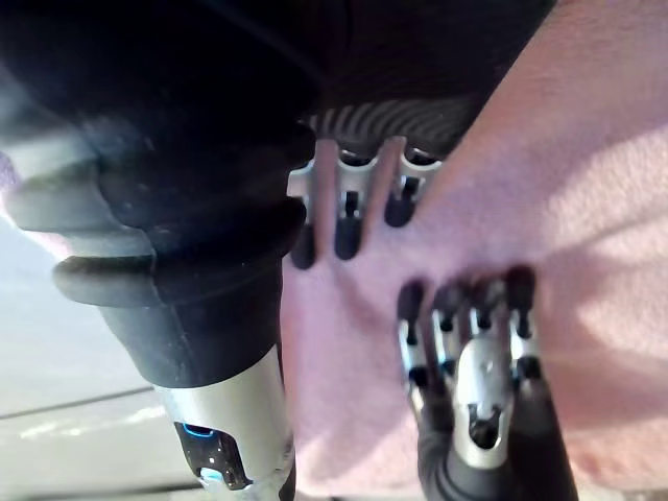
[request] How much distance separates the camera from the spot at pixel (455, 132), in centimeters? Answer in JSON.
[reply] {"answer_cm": 9.4}
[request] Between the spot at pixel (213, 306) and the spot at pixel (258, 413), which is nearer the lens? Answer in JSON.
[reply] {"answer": "spot at pixel (213, 306)"}
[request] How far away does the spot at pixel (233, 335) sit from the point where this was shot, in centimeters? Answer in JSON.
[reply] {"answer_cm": 7.2}
